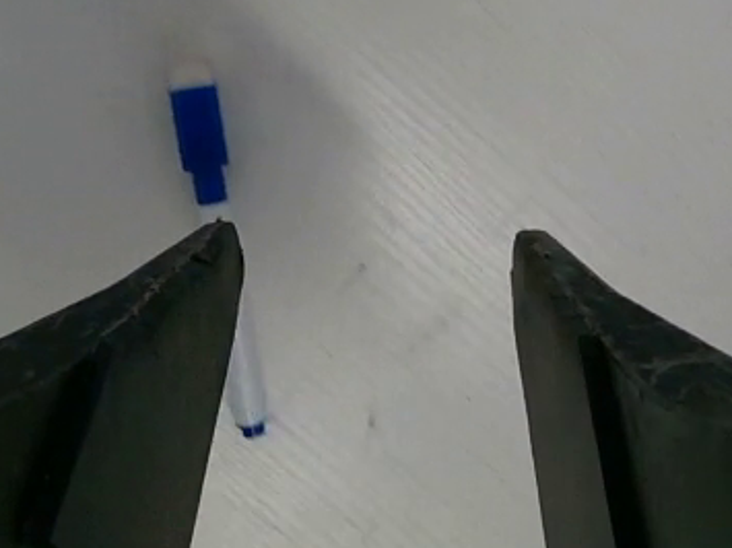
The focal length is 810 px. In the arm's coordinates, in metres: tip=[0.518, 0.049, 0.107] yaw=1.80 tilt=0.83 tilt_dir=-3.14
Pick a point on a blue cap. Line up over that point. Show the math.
Blue cap: at (198, 122)
Going straight down, the gripper lands at: (312, 189)
Error right in the picture ~ -0.031 m
Error up in the picture ~ 0.020 m
Picture right, in the arm's axes = (cos(yaw), sin(yaw)) = (cos(1.80), sin(1.80)) = (-0.227, 0.974)
Picture up, in the arm's axes = (-sin(yaw), cos(yaw)) = (-0.974, -0.227)
Move = error right * picture right + error up * picture up = -0.031 * (-0.227, 0.974) + 0.020 * (-0.974, -0.227) = (-0.012, -0.035) m
Target = tip + move = (0.518, 0.049) + (-0.012, -0.035) = (0.506, 0.014) m
Distance to move = sqrt((-0.012)**2 + (-0.035)**2) = 0.037 m
Lined up to begin with (within 0.02 m)? 0.037 >= 0.02, so no
